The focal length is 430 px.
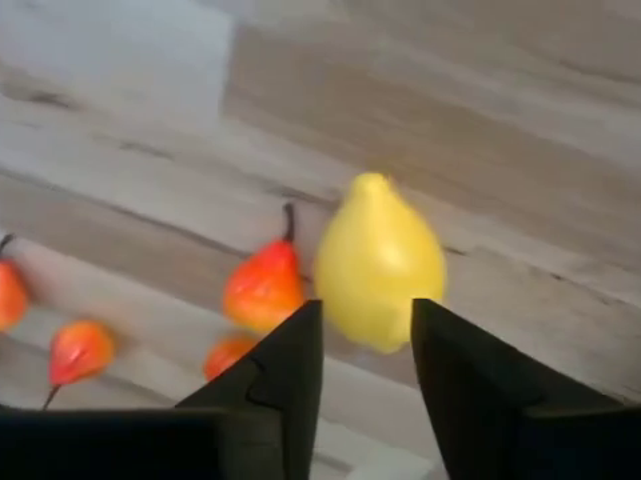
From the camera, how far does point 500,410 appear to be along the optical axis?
0.202 ft

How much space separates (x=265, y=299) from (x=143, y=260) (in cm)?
7.5

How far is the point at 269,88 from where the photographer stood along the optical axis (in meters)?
0.140

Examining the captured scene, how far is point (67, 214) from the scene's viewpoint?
0.640ft

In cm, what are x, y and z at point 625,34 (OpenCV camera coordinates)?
(7.8, -5.3, 10.8)

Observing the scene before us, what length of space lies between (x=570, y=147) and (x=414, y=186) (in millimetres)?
48

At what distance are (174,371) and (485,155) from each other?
203 millimetres

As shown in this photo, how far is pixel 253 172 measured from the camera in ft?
0.523

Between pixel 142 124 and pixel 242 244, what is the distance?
5.9 cm

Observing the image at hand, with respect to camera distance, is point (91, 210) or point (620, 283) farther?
point (91, 210)

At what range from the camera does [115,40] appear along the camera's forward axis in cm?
14.3

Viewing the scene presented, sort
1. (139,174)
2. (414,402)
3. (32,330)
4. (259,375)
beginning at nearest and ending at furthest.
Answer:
(259,375) → (139,174) → (414,402) → (32,330)

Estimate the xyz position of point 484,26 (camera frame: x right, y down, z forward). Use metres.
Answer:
(0.044, -0.058, 0.115)

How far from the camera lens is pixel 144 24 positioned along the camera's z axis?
0.138 m

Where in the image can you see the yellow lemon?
(377, 260)

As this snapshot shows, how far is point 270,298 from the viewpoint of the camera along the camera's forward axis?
0.522 ft

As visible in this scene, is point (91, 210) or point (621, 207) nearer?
point (621, 207)

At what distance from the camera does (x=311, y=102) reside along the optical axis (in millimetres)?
139
